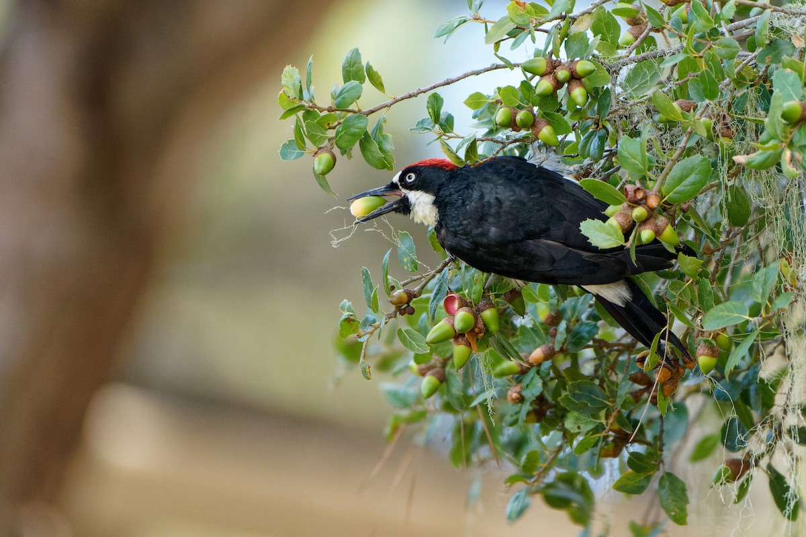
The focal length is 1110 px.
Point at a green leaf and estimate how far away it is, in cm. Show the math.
Location: (783, 493)
Endpoints: (769, 464), (796, 519)
Size in the image = √((796 − 769)² + (519 − 464)²) = 61 px
True size ≈ 3.5 cm
Distance = focal length × true size ÷ size in the image = 1110 × 3.5 ÷ 61 = 63.7 cm
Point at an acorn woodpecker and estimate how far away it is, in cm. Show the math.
Location: (528, 231)
Endpoints: (398, 173), (688, 354)
Size in the image = √((688 − 398)² + (354 − 173)²) = 342 px
True size ≈ 19.1 cm
Distance = focal length × true size ÷ size in the image = 1110 × 19.1 ÷ 342 = 62.0 cm
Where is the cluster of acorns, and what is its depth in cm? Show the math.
Location: (545, 88)
Endpoints: (513, 129), (580, 60)
Size in the image = √((580 − 513)² + (129 − 60)²) = 96 px
True size ≈ 4.9 cm
Distance = focal length × true size ÷ size in the image = 1110 × 4.9 ÷ 96 = 56.7 cm
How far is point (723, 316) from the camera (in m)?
0.517
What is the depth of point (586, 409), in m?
0.619
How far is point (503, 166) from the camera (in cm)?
63.9
